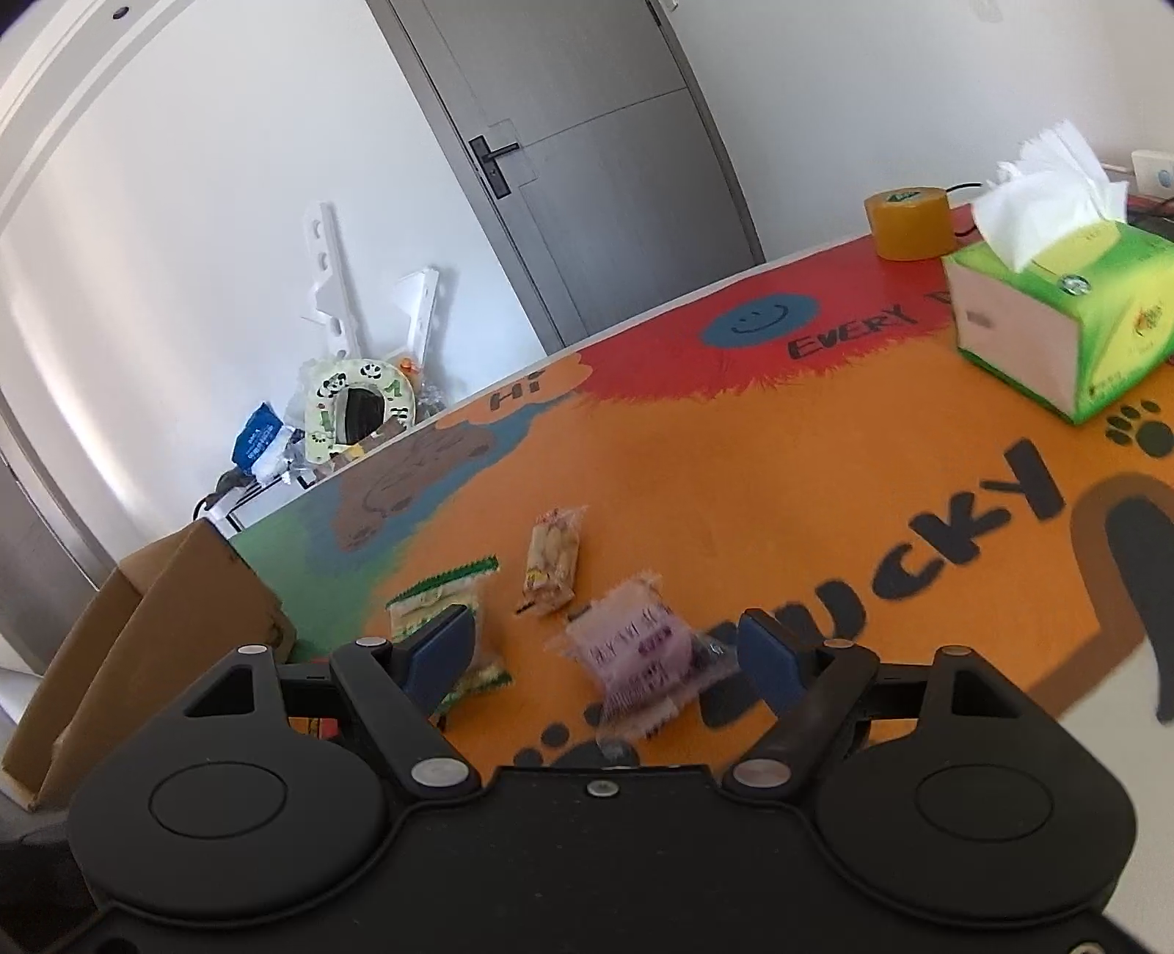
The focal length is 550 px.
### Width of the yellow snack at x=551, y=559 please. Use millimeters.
Approximately 23 millimeters

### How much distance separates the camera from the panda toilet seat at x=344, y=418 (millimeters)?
Approximately 1605 millimeters

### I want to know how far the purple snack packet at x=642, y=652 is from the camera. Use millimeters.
Approximately 169 millimeters

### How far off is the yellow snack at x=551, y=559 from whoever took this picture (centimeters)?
Approximately 24 centimeters

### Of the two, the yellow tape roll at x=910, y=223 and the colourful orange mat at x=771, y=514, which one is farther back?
The yellow tape roll

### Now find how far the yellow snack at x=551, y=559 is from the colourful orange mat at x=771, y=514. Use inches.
Approximately 4 inches

